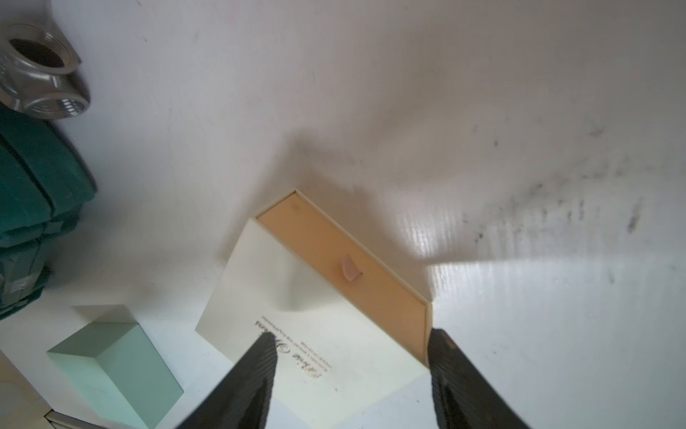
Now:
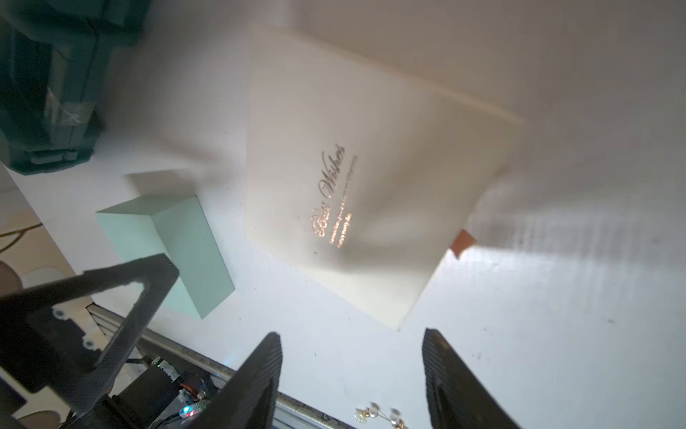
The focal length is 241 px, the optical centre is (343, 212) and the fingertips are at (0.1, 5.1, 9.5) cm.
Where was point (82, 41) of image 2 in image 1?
[27, 250]
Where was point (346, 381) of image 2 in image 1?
out of view
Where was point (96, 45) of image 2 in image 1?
[39, 247]
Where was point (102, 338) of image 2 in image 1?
out of view
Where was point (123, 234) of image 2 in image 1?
[75, 370]
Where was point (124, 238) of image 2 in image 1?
[76, 372]
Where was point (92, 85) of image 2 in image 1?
[37, 265]
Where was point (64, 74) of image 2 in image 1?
[12, 268]
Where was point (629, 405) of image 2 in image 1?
out of view
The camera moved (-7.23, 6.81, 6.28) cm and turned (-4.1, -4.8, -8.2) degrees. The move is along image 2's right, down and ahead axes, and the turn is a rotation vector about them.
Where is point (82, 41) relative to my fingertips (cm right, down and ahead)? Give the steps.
Same point in image 1: (27, 250)
Lens distortion: small, but non-square pixels can throw off triangulation
Estimated depth ≈ 13.4 cm
Right of the camera ≈ -14.6 cm
Down from the camera ≈ -8.9 cm
From the fingertips = (right, down, depth) - fingertips = (-14.6, -8.9, 13.4) - (0.1, 5.1, 9.5) = (-14.7, -14.0, 3.9) cm
Between the fingers? no
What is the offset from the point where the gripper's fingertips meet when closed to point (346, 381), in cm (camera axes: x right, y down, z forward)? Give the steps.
Same point in image 1: out of view, so can't triangulate
Estimated depth ≈ 19.6 cm
Right of the camera ≈ 0.3 cm
Down from the camera ≈ 12.9 cm
From the fingertips = (right, down, depth) - fingertips = (0.3, 12.9, 19.6) - (0.1, 5.1, 9.5) = (0.2, 7.8, 10.1) cm
Between the fingers? no
